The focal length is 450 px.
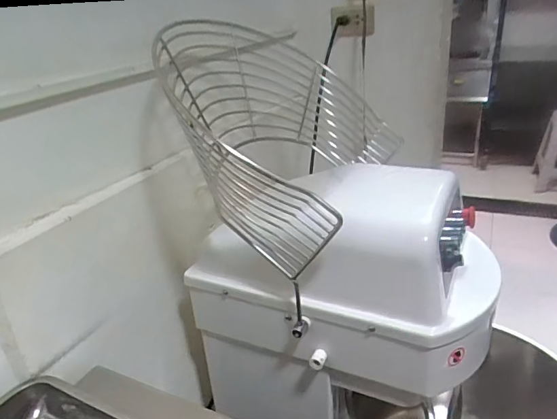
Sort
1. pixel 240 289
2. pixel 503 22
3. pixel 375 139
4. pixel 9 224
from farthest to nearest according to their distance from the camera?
1. pixel 503 22
2. pixel 375 139
3. pixel 240 289
4. pixel 9 224

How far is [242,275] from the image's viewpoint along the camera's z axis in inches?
29.86

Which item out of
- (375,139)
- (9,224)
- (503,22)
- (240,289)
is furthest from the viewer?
(503,22)

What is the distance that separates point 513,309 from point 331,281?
138.7 cm

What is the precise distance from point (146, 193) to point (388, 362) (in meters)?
0.535

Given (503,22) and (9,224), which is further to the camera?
(503,22)

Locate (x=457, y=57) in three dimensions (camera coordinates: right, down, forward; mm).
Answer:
(913, -775, 2295)

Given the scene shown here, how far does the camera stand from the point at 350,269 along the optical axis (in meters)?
0.676

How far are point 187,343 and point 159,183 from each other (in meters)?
0.366

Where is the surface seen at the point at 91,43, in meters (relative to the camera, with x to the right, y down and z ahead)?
(-0.316, -0.280, 0.760)

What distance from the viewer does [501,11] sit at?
229.7cm

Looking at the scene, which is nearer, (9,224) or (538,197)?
(9,224)

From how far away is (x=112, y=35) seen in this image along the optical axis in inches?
28.89

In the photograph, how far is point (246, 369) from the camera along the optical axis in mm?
869

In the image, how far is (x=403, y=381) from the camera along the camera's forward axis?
27.46 inches

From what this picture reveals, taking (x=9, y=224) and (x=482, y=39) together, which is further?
(x=482, y=39)

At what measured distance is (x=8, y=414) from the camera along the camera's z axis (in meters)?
0.626

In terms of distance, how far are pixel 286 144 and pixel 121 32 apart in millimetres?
394

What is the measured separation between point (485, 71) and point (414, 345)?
2.195m

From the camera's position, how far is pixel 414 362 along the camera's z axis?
2.227ft

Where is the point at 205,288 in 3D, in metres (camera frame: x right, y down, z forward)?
(-0.131, 0.142, 0.807)

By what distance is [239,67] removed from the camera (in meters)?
0.905

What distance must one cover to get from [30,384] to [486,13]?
7.749 ft
